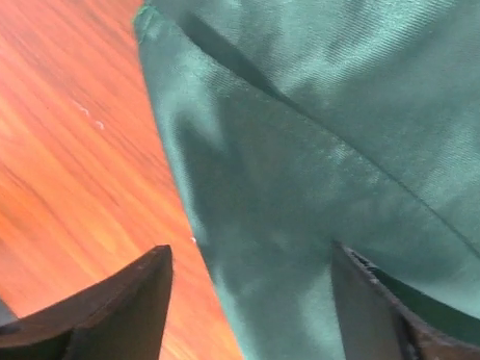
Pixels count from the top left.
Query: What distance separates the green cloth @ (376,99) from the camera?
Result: In camera coordinates, the green cloth @ (376,99) has a depth of 5.0 in.
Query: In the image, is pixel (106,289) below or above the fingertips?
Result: In the image, pixel (106,289) is below the fingertips.
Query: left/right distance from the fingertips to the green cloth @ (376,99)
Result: Laterally, the green cloth @ (376,99) lies away from the gripper tips by 1.5 in to the right.
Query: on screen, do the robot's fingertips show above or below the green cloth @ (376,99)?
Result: In the photo, the robot's fingertips are below the green cloth @ (376,99).
